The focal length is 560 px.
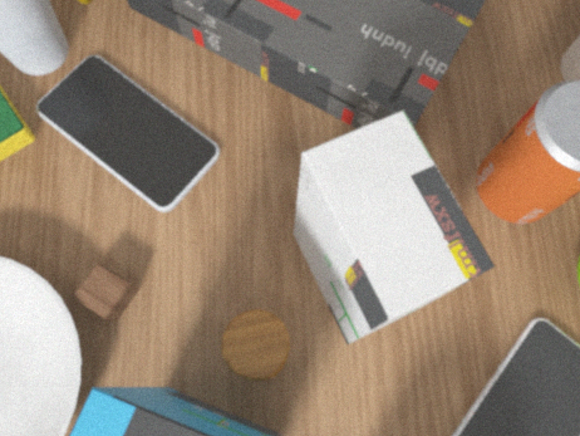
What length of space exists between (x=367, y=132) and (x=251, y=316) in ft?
0.461

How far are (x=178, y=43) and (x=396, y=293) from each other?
331mm

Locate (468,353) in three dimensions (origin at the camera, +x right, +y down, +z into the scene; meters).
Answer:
(0.134, 0.101, 0.426)

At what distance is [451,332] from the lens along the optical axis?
0.430 meters

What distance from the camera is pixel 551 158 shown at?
34.7 cm

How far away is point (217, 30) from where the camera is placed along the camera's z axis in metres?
0.454

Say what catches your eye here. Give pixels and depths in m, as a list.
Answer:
- cube (106, 293): 0.404 m
- cylinder (255, 344): 0.354 m

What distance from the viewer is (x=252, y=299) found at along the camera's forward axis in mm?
434

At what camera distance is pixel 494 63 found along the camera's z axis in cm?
49.7

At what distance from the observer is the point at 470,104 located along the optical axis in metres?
0.485

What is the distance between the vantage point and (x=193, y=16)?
1.493 ft

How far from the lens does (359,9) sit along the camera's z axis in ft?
1.460

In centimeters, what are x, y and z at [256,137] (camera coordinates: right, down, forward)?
(-2.8, -6.8, 47.2)

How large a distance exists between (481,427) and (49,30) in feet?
1.450
